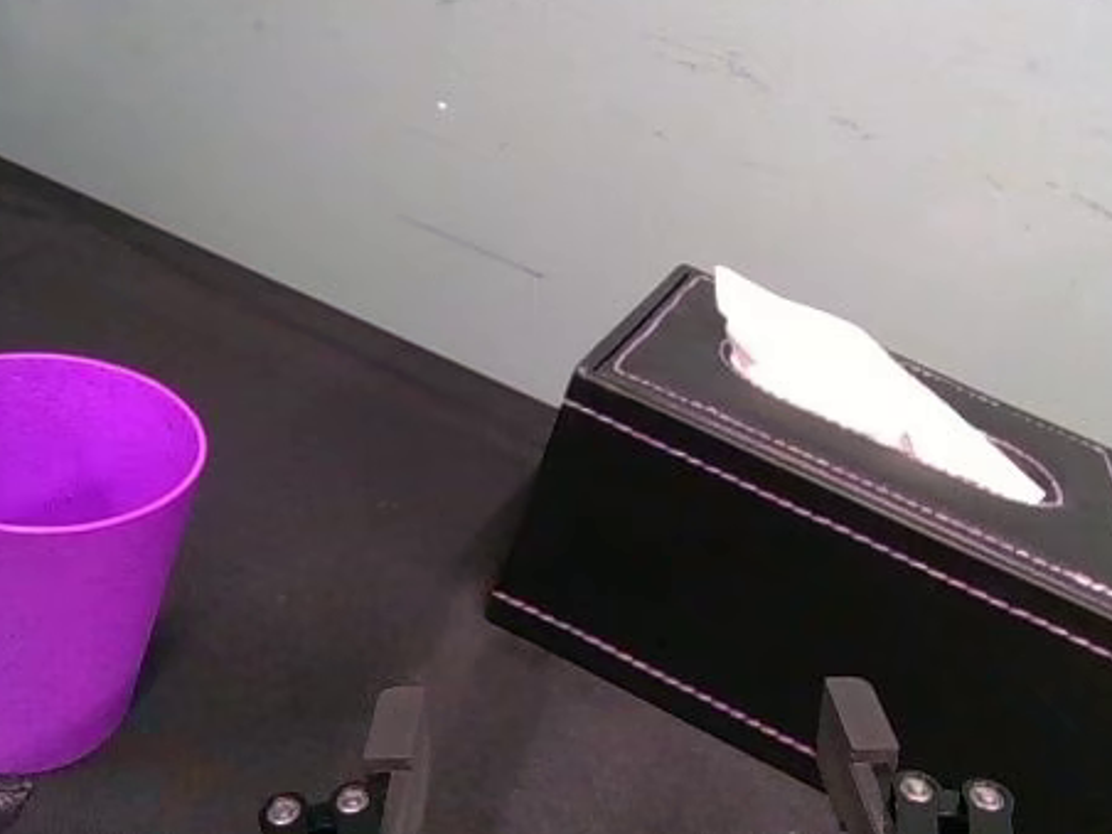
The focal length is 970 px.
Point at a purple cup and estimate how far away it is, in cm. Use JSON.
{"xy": [33, 549], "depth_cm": 17.7}
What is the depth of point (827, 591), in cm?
26.6
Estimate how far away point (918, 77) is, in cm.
57.3
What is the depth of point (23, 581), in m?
0.181
